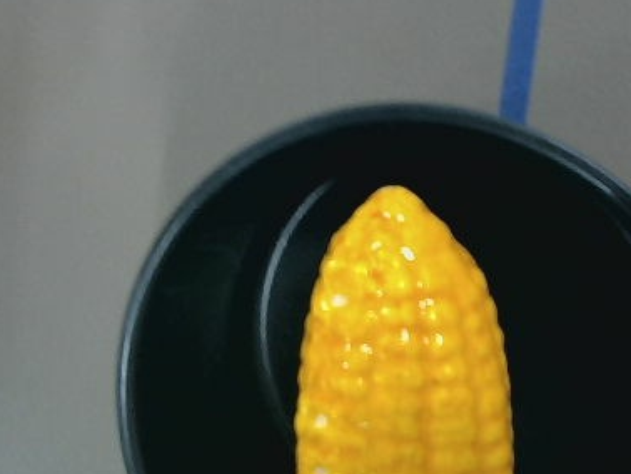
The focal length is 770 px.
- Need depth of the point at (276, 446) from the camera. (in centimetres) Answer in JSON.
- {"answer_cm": 29.7}
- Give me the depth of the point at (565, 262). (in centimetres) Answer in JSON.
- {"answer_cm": 27.1}
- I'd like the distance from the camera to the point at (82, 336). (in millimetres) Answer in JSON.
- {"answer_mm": 348}
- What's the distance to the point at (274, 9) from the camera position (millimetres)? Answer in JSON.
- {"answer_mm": 298}
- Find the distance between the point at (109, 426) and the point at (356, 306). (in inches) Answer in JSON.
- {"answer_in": 8.2}
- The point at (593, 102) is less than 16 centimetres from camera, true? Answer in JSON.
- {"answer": false}
